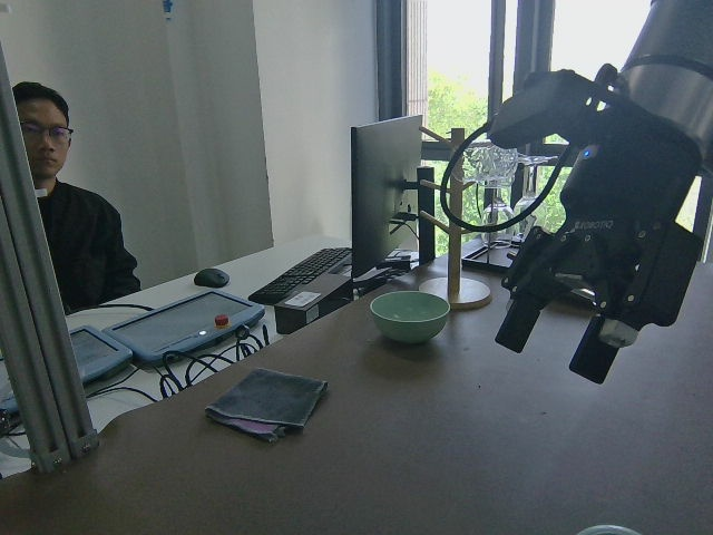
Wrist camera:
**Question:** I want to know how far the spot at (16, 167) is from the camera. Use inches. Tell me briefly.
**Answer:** I'd estimate 20.4 inches.

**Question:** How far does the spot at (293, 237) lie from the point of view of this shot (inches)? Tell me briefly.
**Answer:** Its depth is about 109.0 inches.

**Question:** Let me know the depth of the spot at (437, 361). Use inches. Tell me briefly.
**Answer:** Around 34.7 inches.

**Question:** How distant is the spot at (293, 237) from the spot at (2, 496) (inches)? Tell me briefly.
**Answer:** Close to 87.7 inches.

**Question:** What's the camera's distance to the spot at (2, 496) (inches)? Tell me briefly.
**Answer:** That's 22.9 inches.

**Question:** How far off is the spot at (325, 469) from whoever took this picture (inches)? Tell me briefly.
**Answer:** Roughly 24.5 inches from the viewpoint.

